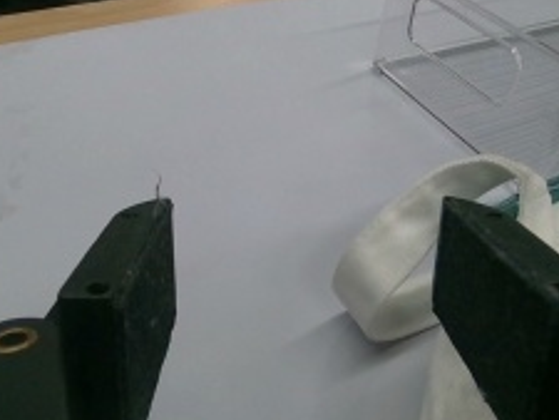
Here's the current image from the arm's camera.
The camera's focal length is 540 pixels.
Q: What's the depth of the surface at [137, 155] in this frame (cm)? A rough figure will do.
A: 30 centimetres
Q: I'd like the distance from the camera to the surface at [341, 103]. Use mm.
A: 351 millimetres
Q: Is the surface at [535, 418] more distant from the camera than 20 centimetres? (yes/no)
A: no
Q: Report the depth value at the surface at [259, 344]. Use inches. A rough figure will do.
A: 9 inches
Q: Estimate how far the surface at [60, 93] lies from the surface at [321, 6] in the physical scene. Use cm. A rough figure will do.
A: 23 centimetres
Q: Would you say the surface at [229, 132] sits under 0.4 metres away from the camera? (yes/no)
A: yes
